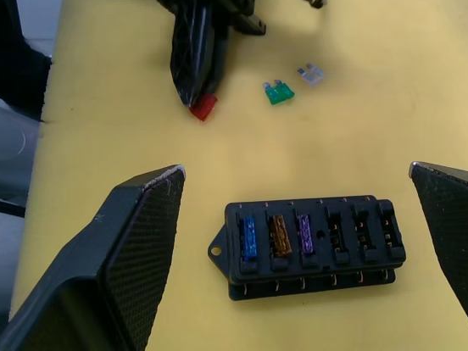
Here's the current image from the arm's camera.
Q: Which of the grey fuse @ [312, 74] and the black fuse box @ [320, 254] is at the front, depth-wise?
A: black fuse box
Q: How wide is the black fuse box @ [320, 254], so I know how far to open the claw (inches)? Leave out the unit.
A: 1.9
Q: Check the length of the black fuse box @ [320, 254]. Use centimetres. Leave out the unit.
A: 10.3
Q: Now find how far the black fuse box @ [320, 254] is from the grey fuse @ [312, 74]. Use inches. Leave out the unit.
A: 5.7
